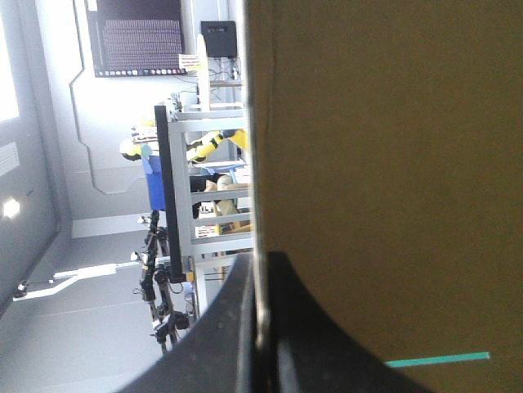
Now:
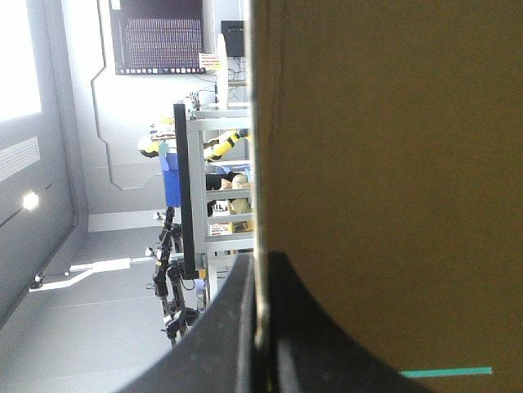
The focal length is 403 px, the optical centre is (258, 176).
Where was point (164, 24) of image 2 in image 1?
[143, 25]
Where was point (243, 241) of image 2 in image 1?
[231, 242]
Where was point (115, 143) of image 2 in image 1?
[97, 147]
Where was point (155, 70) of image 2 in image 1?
[135, 72]
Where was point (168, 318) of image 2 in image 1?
[157, 322]
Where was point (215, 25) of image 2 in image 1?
[194, 26]
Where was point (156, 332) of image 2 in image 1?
[145, 337]
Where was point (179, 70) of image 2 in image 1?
[159, 71]
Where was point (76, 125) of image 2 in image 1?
[55, 130]
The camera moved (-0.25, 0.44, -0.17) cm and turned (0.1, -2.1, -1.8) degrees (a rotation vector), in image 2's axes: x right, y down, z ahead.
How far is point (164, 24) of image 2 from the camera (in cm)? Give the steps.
Same point in image 1: (143, 25)
Lens distortion: small
With the camera's turn undone = (143, 25) rotated by (-0.1, 2.1, 1.8) degrees = (164, 24)
Shift in x = 164 - 164 = 0 px, too small to triangulate
Depth by eye ≈ 488.6 cm
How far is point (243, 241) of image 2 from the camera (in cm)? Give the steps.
Same point in image 1: (231, 242)
Lens distortion: small
With the camera's turn undone = (231, 242) rotated by (-0.1, 2.1, 1.8) degrees = (244, 242)
Shift in x = 244 - 243 = 1 px, too small to triangulate
Depth by eye ≈ 184.0 cm
